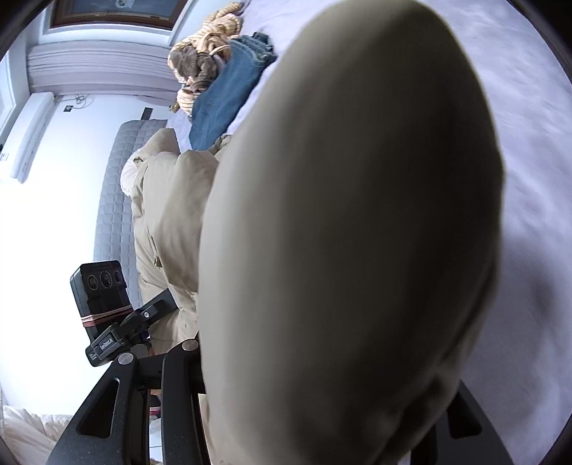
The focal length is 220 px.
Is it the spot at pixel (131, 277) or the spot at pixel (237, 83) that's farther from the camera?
The spot at pixel (131, 277)
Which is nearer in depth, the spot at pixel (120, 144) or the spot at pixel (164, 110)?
The spot at pixel (120, 144)
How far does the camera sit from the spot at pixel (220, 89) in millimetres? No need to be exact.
526 mm
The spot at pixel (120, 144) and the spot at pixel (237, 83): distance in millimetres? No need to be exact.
1368 mm
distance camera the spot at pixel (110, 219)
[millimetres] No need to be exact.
1096 mm
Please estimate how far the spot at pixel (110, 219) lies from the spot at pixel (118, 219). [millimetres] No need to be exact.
63 mm
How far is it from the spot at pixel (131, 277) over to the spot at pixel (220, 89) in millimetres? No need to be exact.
1112 mm
